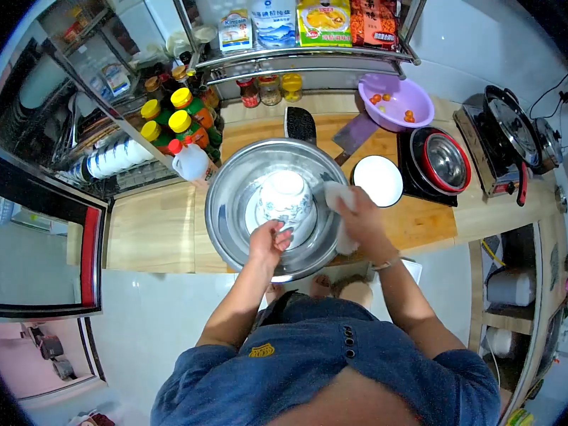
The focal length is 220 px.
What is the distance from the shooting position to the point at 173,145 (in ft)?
1.40

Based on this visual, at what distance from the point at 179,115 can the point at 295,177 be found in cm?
31.9

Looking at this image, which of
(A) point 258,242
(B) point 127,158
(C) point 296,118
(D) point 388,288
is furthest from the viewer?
(C) point 296,118

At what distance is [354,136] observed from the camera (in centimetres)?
61.6

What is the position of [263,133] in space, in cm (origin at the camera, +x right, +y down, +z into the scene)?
(-6.5, -24.7, 64.1)

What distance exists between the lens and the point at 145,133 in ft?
1.43

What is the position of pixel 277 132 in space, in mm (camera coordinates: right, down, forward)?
(-20, -244, 629)

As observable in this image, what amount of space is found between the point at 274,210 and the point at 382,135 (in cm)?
43.6

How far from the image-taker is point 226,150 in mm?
643

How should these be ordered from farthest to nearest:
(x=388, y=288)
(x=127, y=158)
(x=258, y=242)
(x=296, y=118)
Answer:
(x=296, y=118), (x=127, y=158), (x=258, y=242), (x=388, y=288)

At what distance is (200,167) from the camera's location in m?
0.52

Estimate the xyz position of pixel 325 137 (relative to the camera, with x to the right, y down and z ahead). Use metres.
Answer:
(0.121, -0.223, 0.606)

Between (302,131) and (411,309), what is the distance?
1.798ft

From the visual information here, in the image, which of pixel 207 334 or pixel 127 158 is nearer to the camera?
pixel 207 334

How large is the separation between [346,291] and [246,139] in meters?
0.89

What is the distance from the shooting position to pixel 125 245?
56.5 cm

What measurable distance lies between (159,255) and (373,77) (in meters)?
0.92

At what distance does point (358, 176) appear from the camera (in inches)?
20.08

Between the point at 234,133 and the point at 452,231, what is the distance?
77.3cm

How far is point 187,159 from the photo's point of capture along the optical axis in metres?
0.48

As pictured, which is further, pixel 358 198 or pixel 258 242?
pixel 258 242

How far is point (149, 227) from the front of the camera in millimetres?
579

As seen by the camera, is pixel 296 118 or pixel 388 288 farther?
pixel 296 118
